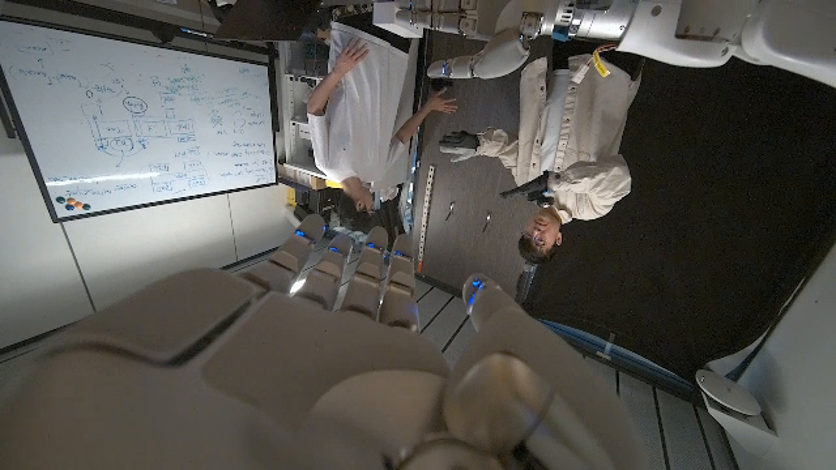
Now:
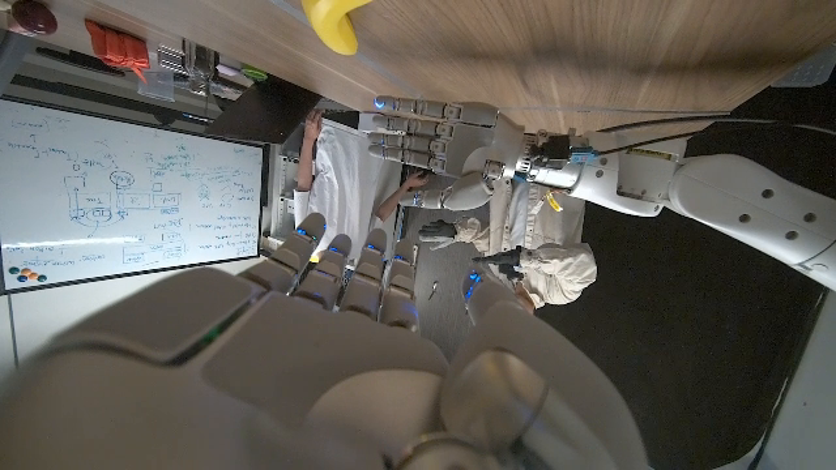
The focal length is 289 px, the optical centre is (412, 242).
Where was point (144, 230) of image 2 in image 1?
[166, 159]
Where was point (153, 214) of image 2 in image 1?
[171, 142]
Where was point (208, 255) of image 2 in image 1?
[230, 183]
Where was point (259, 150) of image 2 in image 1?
[264, 69]
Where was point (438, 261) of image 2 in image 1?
[456, 178]
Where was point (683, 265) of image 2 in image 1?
[716, 171]
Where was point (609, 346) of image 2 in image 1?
[625, 256]
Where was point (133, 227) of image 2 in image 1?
[156, 156]
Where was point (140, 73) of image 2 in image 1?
out of view
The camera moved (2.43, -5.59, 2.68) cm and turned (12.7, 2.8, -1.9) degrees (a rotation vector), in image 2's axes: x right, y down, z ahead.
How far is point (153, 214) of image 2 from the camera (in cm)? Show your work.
Same point in image 1: (171, 142)
Lens distortion: small, but non-square pixels can throw off triangulation
Depth: about 159.3 cm
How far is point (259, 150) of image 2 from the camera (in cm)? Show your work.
Same point in image 1: (264, 69)
Lens distortion: small, but non-square pixels can throw off triangulation
Depth: about 200.7 cm
